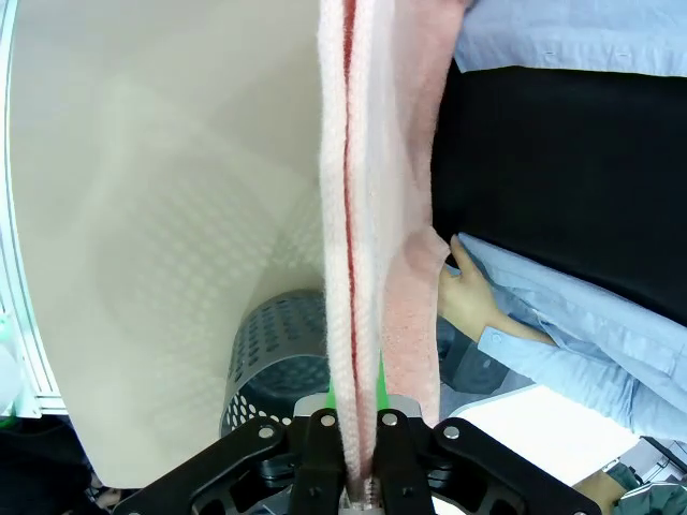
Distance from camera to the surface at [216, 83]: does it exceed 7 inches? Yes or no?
yes
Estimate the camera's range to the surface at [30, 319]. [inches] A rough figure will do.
22 inches, roughly.
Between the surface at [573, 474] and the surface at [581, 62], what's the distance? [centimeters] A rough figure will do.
Approximately 127 centimeters.
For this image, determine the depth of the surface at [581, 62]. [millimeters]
Looks like 290 millimeters.
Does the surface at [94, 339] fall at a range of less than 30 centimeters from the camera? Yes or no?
no
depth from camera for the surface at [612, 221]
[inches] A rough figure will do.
Close to 12 inches.
